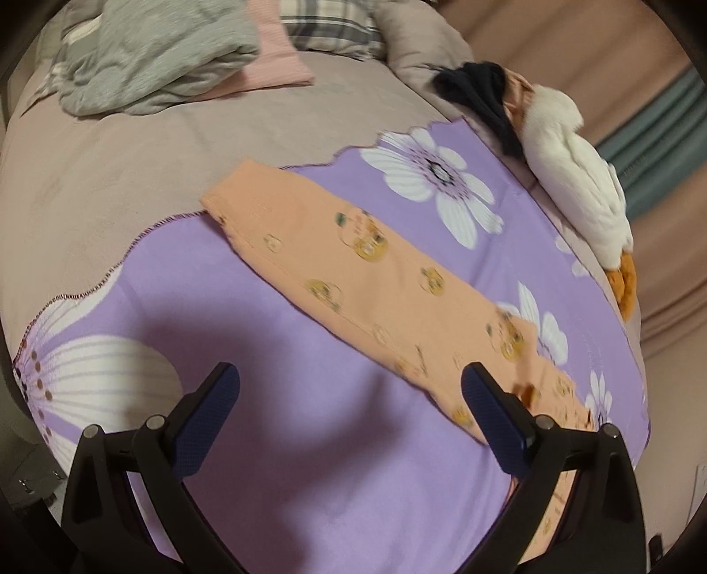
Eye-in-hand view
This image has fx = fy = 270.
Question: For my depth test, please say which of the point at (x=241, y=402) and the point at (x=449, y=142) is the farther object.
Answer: the point at (x=449, y=142)

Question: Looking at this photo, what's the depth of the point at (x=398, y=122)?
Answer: 14.2 inches

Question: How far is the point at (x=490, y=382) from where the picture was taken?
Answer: 3.5 inches

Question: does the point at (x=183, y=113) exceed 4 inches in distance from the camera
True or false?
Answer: true

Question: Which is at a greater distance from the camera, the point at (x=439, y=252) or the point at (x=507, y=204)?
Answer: the point at (x=507, y=204)

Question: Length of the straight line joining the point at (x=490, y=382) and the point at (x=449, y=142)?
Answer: 18.5 inches

